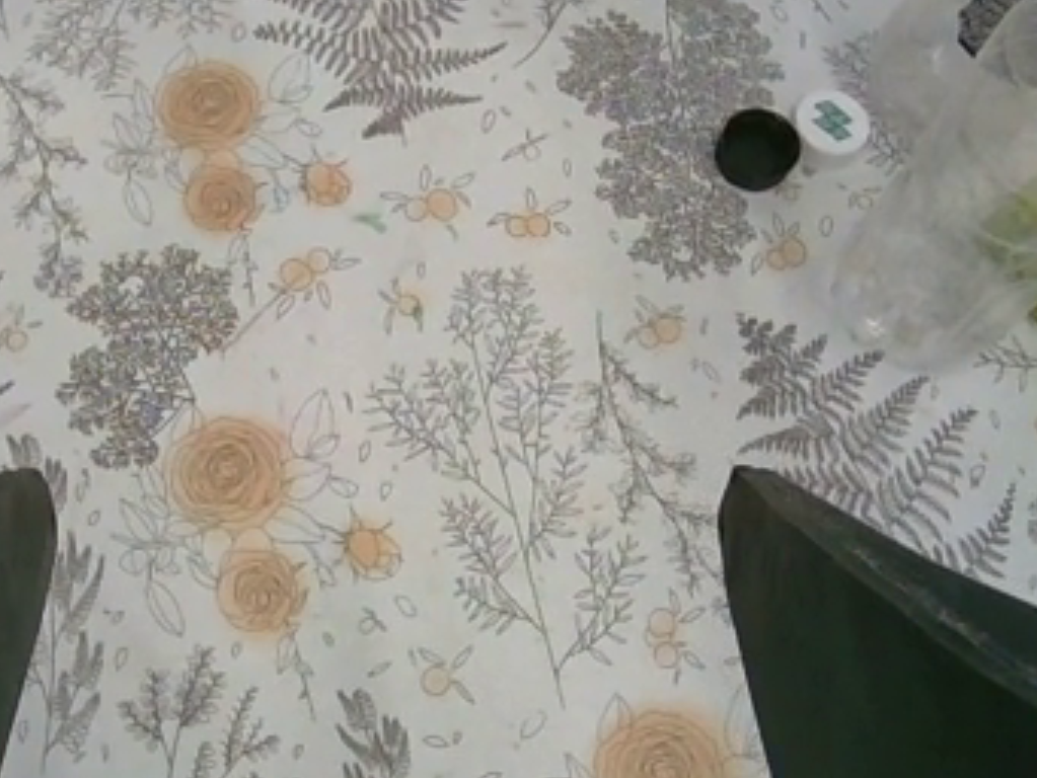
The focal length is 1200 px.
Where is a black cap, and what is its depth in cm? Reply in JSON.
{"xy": [755, 150], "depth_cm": 45.7}
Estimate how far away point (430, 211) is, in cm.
44.7
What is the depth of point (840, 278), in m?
0.438
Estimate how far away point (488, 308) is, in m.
0.433
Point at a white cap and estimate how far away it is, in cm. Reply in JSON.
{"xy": [831, 120], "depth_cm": 45.4}
